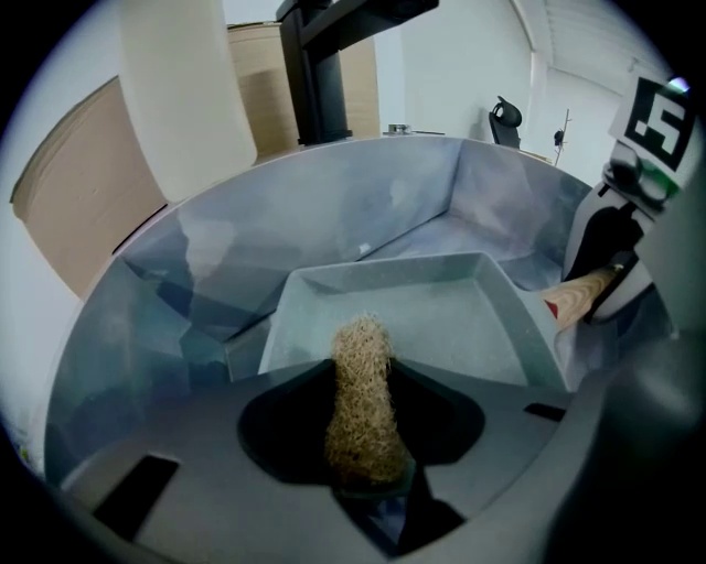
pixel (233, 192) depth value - 87 mm
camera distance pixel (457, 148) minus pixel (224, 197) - 107 mm
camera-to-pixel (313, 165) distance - 110 mm
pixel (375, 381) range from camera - 82 mm
